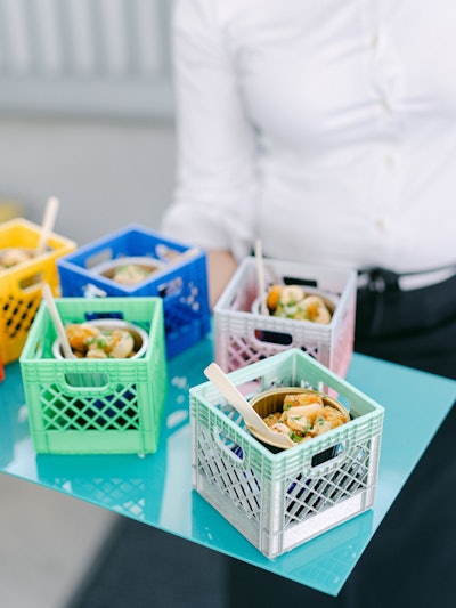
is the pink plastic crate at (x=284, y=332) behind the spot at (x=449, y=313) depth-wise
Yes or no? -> No
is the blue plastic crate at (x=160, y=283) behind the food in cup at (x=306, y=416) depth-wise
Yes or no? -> Yes
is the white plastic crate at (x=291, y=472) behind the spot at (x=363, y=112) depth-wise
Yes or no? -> No
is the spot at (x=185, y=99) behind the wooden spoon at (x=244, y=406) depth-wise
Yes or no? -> Yes
